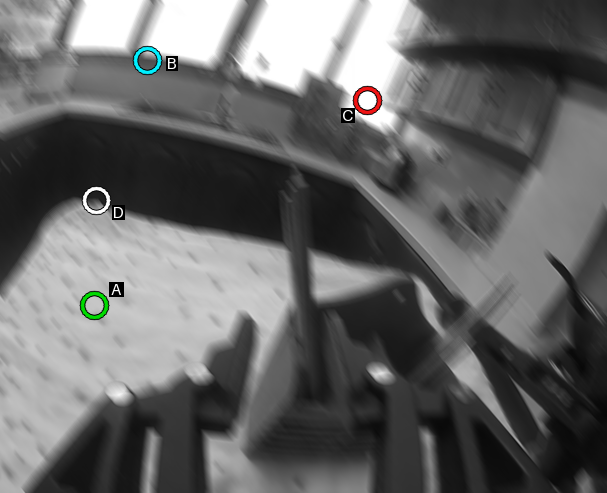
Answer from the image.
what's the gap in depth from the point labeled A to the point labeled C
1530mm
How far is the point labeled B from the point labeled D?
934mm
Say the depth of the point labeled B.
1157mm
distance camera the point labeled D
940mm
